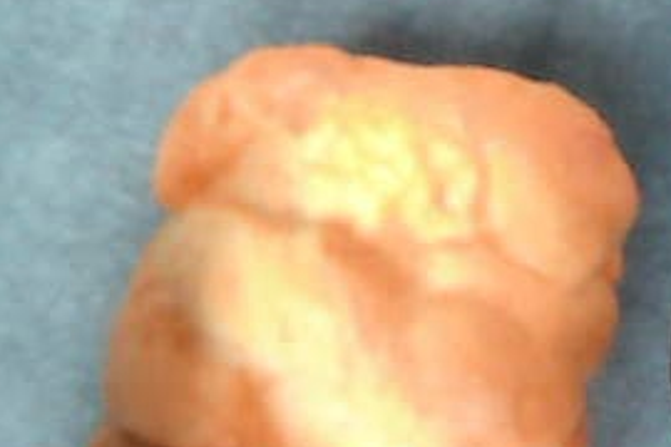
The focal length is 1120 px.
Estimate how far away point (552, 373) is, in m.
0.118
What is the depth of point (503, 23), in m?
0.162
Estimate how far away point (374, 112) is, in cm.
12.6
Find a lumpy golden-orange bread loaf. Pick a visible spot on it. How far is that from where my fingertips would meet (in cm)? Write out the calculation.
Where the fingertips would meet: at (336, 349), depth: about 12.3 cm
Lumpy golden-orange bread loaf: at (361, 368), depth: about 11.3 cm
Forward = object depth - fingertip depth = 11.3 - 12.3 = -1.0 cm
Right of the fingertips: about 0.2 cm
Down from the fingertips: about -0.1 cm
Total distance = sqrt(forward^2 + right^2 + down^2) = sqrt((-1.0)^2 + 0.2^2 + (-0.1)^2) = 1.0 cm
